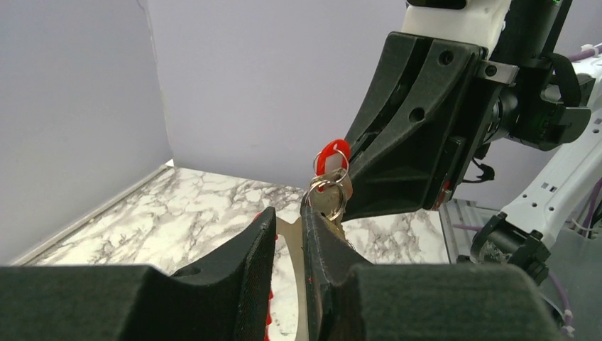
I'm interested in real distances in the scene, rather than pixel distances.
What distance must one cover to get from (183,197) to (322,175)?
644 millimetres

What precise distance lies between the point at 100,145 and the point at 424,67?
0.71 m

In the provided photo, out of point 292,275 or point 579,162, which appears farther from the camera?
point 292,275

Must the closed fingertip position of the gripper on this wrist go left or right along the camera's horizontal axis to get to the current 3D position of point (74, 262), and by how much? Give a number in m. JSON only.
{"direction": "left", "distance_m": 0.389}

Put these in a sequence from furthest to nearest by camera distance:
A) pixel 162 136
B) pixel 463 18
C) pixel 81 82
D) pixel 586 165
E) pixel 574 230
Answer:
pixel 162 136 > pixel 574 230 > pixel 81 82 > pixel 586 165 > pixel 463 18

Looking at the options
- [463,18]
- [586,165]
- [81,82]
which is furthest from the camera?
[81,82]

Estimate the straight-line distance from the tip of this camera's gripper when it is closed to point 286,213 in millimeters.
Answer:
542

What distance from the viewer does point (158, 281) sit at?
35 millimetres

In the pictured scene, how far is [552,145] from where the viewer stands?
268 millimetres

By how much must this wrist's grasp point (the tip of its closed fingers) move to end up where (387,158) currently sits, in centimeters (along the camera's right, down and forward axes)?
(5.6, -2.8, 2.8)

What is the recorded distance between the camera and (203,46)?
743mm

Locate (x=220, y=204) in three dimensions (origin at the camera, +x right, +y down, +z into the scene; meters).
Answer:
(-0.191, 0.070, 0.705)

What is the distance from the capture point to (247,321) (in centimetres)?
7.1

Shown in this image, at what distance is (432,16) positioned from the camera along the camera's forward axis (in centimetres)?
17.9

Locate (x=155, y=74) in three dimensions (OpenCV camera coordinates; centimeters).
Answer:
(-38.5, -26.0, 79.2)

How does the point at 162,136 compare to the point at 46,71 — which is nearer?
the point at 46,71

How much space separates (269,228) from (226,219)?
570mm

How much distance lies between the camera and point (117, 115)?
27.40 inches

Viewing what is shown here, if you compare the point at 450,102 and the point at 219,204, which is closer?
the point at 450,102

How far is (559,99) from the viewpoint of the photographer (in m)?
0.25

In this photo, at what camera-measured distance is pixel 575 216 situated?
673 millimetres

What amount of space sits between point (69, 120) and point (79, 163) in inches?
3.55

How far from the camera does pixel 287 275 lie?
523 mm

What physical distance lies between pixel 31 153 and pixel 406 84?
642mm

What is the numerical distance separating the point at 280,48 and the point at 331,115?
0.632 ft

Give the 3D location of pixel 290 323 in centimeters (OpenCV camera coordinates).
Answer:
(-1.9, 21.5, 44.2)

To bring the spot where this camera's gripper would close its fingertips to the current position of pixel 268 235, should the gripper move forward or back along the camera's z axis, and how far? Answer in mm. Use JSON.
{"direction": "back", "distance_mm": 36}
